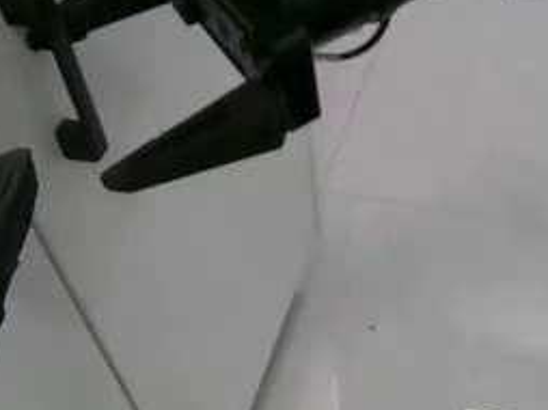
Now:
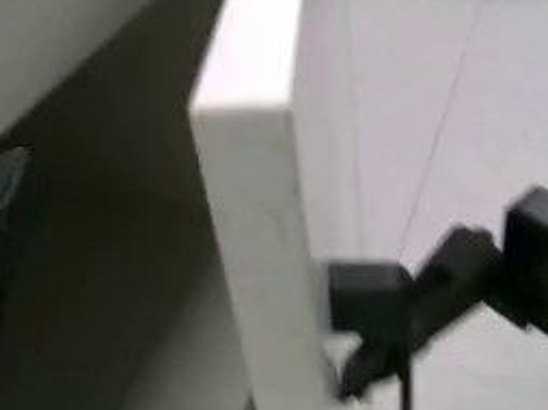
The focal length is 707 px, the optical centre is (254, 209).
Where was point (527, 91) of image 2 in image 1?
out of view
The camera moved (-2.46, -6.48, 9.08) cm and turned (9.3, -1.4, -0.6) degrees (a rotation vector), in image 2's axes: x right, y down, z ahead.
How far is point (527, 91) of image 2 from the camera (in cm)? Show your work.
In image 1: out of view, so can't triangulate
Depth by eye ~ 129.7 cm
